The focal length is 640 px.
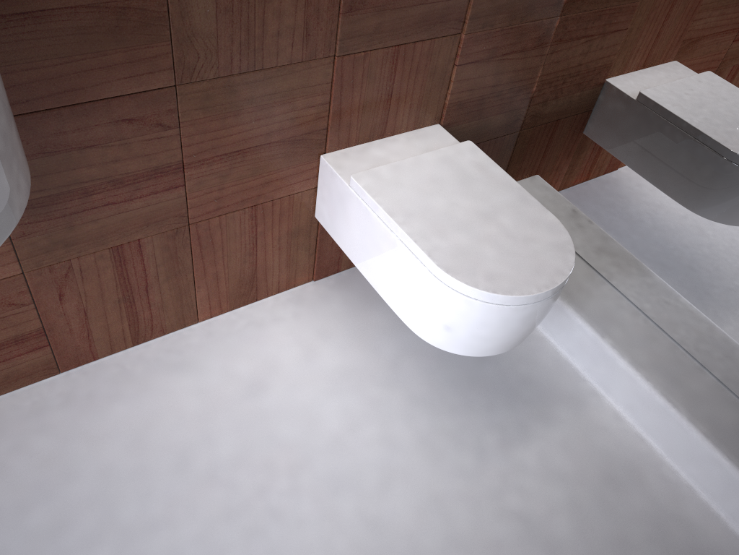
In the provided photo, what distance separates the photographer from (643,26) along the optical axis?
4.40 feet

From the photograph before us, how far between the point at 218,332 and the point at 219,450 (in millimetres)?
313

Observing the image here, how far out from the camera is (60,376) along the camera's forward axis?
1.40 metres

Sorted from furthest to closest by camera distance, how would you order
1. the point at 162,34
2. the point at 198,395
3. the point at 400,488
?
the point at 198,395
the point at 400,488
the point at 162,34

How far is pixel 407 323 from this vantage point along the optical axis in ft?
4.29

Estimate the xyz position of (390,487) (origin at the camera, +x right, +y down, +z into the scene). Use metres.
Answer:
(0.04, 0.43, 1.32)

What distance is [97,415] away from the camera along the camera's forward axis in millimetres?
1342

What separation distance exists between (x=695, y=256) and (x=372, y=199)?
736mm

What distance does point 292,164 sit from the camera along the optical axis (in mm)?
1363

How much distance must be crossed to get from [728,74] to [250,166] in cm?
95

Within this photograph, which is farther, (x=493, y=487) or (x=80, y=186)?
(x=493, y=487)

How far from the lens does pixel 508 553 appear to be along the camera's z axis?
126 centimetres

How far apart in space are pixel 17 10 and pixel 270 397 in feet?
2.88

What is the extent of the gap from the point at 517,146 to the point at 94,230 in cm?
111

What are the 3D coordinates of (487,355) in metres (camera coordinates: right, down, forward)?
(0.24, 0.16, 1.28)

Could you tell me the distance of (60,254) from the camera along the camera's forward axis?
1.19 meters

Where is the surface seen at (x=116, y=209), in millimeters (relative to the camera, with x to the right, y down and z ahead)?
(-471, -126, 1191)

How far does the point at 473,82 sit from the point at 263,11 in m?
0.59

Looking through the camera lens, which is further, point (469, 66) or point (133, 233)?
point (469, 66)

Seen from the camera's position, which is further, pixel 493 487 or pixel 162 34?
pixel 493 487

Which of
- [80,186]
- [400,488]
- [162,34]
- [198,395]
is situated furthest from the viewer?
[198,395]

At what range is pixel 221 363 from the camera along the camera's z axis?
1.47m

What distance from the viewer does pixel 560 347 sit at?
1634mm
